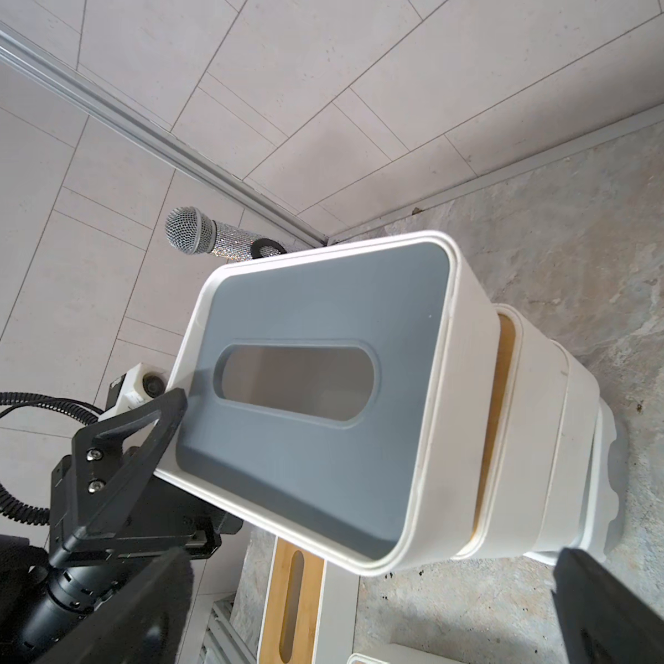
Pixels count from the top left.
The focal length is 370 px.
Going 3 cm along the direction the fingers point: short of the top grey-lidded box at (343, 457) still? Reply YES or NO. YES
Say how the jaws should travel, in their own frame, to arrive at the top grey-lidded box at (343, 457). left 1.4 cm, then down 2.2 cm, then forward 6.2 cm
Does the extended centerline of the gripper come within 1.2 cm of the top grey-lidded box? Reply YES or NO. NO
